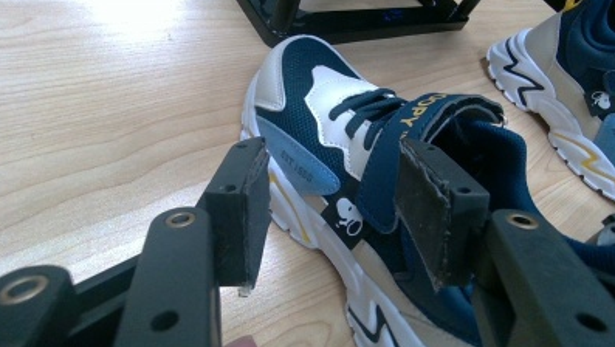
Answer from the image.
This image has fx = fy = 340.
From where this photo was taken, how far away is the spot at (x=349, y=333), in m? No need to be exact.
The spot at (x=349, y=333) sits about 0.17 meters away.
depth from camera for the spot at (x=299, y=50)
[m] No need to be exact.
0.20 meters or so.
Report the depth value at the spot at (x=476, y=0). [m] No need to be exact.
About 0.37 meters.
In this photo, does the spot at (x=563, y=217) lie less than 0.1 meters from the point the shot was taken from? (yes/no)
no
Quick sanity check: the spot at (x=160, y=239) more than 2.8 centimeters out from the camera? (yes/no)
yes
